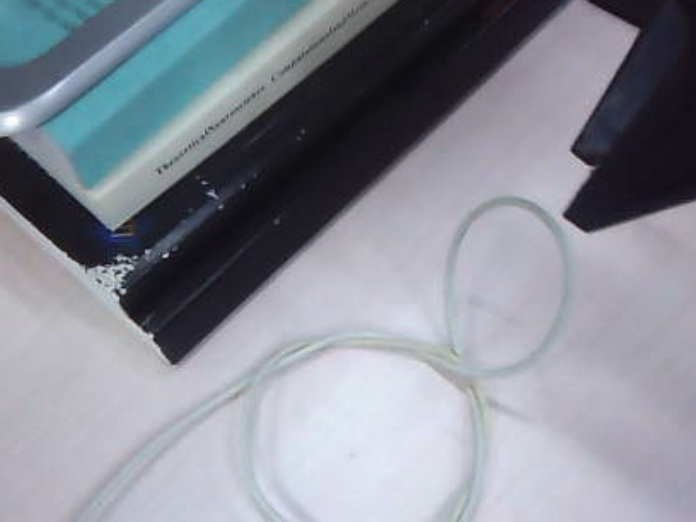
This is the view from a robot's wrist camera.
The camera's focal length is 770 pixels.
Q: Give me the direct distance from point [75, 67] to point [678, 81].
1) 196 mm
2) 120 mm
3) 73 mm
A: 1)
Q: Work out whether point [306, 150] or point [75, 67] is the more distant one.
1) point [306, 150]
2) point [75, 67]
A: 1)
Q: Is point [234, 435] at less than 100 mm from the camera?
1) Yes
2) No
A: 2)
